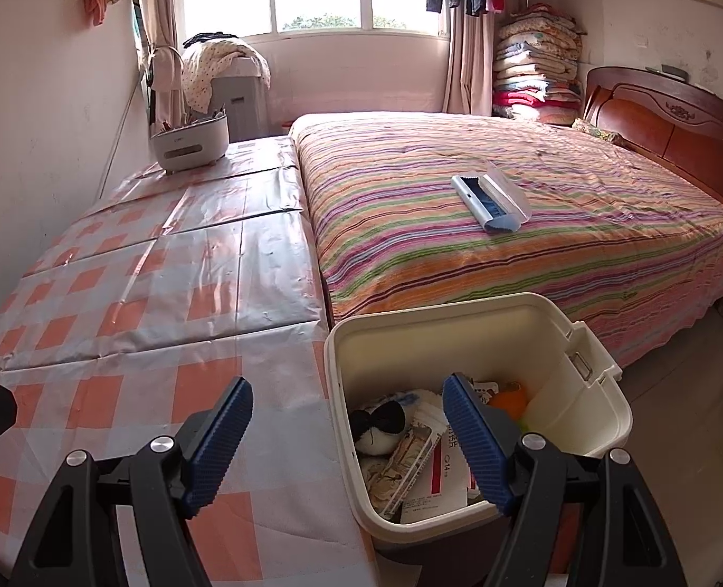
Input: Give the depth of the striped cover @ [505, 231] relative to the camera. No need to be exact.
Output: 39 cm.
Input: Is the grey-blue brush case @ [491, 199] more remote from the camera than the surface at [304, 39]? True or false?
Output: False.
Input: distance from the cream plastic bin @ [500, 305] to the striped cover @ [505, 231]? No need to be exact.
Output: 15 cm.
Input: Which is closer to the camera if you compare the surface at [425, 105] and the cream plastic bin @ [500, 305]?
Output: The cream plastic bin @ [500, 305].
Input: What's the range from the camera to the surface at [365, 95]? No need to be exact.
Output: 240 cm.
